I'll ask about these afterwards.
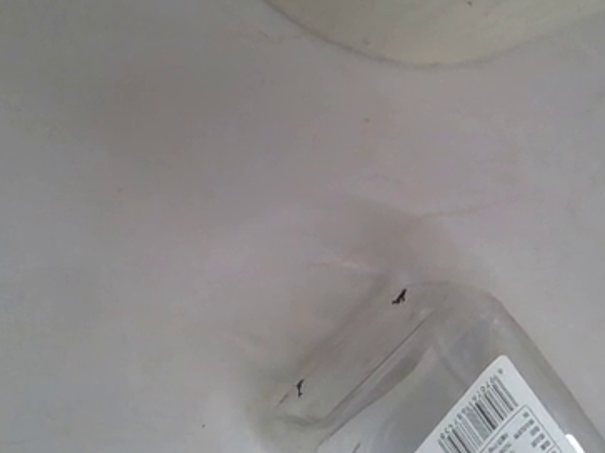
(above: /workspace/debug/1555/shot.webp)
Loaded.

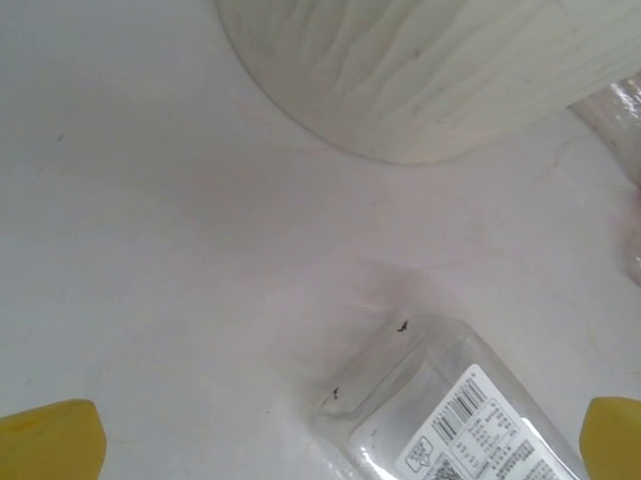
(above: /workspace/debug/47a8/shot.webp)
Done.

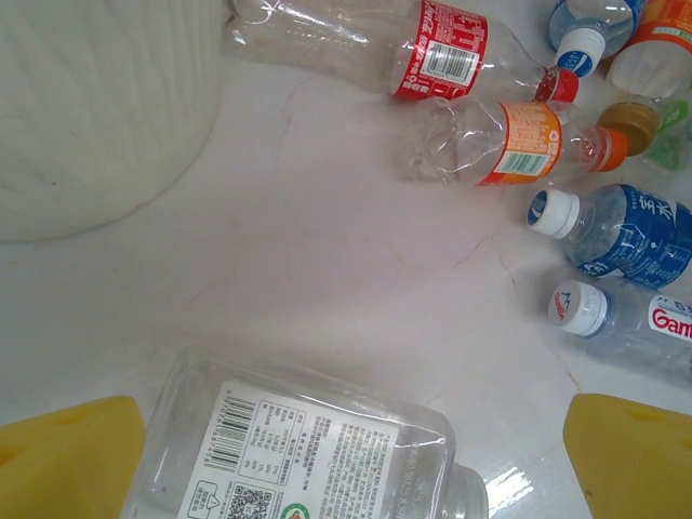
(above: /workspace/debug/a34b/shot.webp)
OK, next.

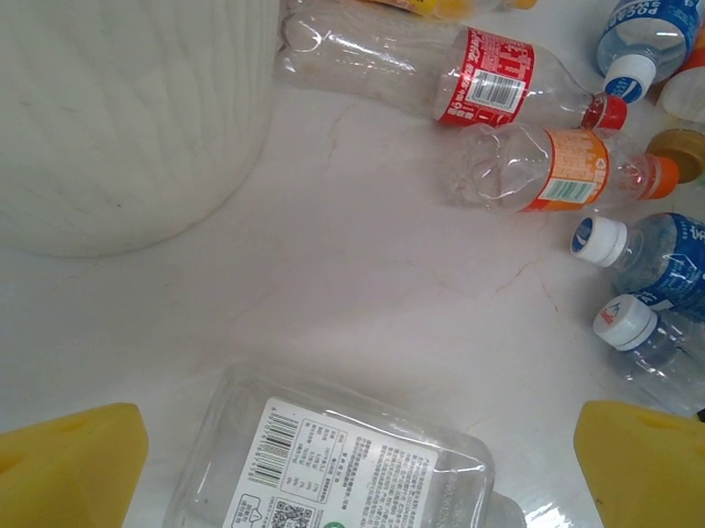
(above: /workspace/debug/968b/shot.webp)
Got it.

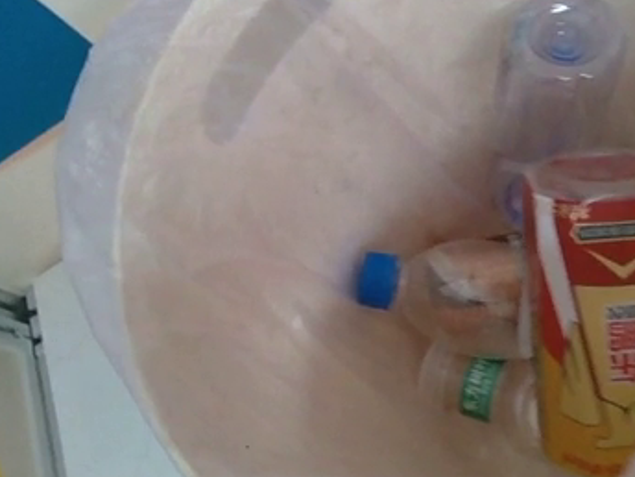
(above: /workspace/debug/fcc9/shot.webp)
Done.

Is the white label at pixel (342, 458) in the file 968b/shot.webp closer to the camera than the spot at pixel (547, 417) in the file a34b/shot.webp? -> Yes.
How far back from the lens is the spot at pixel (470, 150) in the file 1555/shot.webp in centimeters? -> 27.8
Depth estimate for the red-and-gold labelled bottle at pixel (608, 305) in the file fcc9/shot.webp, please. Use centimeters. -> 29.3
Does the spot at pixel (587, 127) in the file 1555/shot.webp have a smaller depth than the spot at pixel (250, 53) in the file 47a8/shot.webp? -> No.
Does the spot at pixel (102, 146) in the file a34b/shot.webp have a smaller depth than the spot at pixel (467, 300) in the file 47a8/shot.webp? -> Yes.
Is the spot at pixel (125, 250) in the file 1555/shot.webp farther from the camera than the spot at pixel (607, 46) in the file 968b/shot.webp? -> No.
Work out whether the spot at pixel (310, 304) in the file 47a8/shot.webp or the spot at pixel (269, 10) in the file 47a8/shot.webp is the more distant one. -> spot at pixel (310, 304) in the file 47a8/shot.webp
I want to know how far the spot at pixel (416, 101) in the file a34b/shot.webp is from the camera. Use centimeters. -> 31.4
